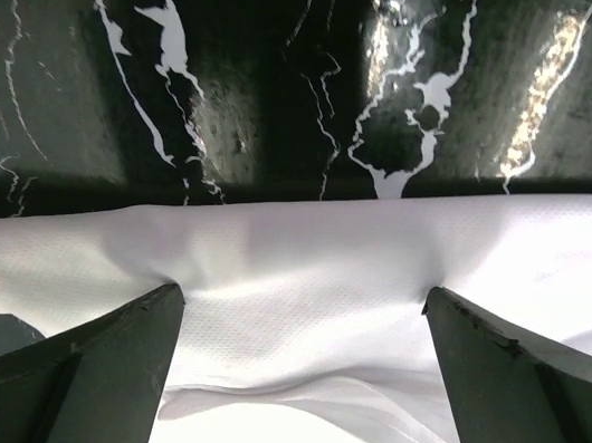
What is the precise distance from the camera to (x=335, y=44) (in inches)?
4.02

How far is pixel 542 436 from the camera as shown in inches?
2.94

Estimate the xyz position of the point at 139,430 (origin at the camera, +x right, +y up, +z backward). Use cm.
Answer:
(-4.2, -5.6, -11.5)

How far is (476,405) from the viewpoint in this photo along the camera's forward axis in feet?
0.345

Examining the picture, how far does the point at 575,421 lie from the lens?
0.065 m

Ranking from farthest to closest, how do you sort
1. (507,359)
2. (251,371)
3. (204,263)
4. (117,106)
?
(251,371)
(204,263)
(117,106)
(507,359)

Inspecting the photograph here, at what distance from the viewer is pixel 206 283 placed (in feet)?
0.449

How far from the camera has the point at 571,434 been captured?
66 mm

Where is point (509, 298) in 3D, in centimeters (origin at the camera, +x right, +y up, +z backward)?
(7.3, -2.6, -14.5)

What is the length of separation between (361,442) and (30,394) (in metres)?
0.146

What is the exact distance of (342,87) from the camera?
4.27 inches

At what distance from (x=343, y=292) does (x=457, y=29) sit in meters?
0.080

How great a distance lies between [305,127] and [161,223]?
0.051 metres

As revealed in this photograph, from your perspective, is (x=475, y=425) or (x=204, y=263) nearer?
(x=475, y=425)

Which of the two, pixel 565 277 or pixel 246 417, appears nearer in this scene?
pixel 565 277

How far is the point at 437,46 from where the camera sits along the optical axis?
0.102 meters

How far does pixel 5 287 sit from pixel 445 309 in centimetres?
13.4

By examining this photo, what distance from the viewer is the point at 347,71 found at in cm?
10.6

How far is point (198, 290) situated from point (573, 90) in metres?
0.119

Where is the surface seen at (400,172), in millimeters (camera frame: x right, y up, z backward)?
(30, 14, -123)

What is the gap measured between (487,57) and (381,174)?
0.039 m

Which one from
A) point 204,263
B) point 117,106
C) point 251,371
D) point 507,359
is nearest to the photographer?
point 507,359

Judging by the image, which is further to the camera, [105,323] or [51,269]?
[51,269]
